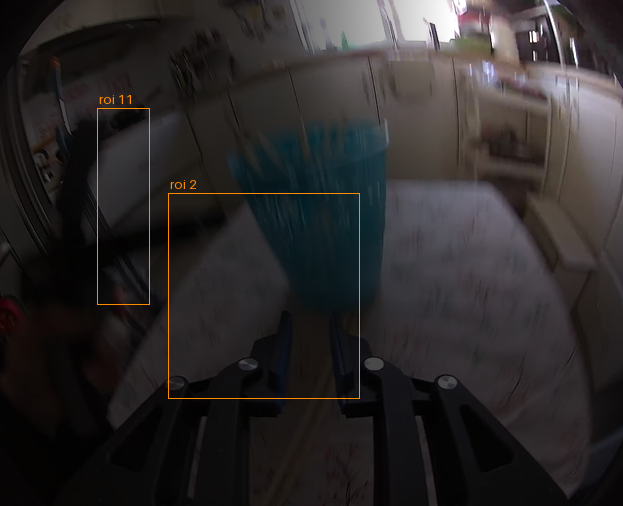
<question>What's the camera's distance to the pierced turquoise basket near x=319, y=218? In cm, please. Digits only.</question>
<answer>14.3</answer>
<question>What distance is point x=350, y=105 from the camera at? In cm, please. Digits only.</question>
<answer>88.2</answer>
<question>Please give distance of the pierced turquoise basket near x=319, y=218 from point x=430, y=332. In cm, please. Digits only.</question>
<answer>14.7</answer>
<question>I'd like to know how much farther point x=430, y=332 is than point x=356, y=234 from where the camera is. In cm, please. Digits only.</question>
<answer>3.5</answer>
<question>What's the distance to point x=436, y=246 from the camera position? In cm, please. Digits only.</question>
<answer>27.4</answer>
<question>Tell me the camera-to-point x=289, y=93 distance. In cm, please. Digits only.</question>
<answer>90.9</answer>
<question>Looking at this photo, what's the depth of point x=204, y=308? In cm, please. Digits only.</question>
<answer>27.6</answer>
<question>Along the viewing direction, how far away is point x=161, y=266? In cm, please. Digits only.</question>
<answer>115.7</answer>
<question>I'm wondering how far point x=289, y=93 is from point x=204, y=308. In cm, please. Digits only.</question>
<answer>105.1</answer>
